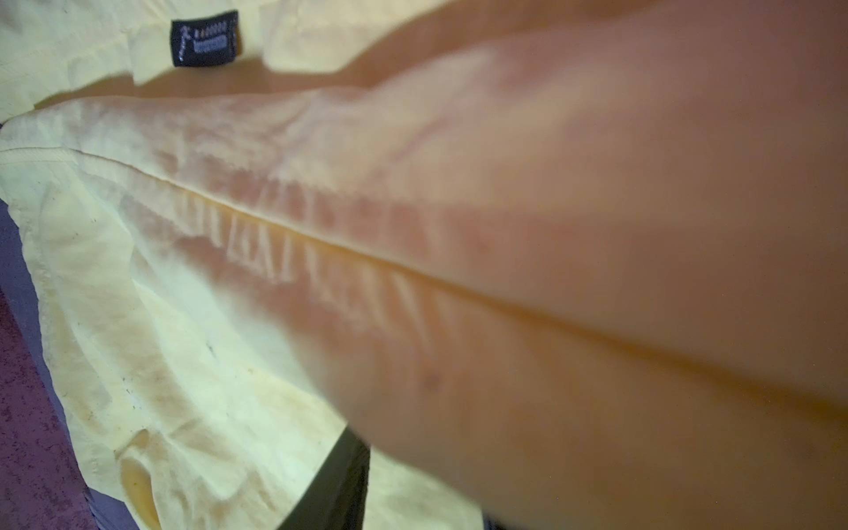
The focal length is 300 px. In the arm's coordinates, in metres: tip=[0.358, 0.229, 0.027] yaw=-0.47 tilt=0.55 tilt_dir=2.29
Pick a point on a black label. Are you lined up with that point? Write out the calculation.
Black label: at (204, 39)
Spot straight below the gripper: (427, 411)
Error right in the image: about -0.095 m
Error up in the image: about 0.119 m
Image right, in the arm's axes = (cos(yaw), sin(yaw)) = (cos(-0.47), sin(-0.47)) = (0.892, -0.453)
Image up, in the arm's axes = (-sin(yaw), cos(yaw)) = (0.453, 0.892)
Move = error right * image right + error up * image up = -0.095 * (0.892, -0.453) + 0.119 * (0.453, 0.892) = (-0.031, 0.149) m
New position = tip + move = (0.358, 0.229) + (-0.031, 0.149) = (0.327, 0.378) m
Distance to move = sqrt((-0.031)^2 + 0.149^2) = 0.152 m
Lined up (within 0.02 m)? 0.152 >= 0.02, so no
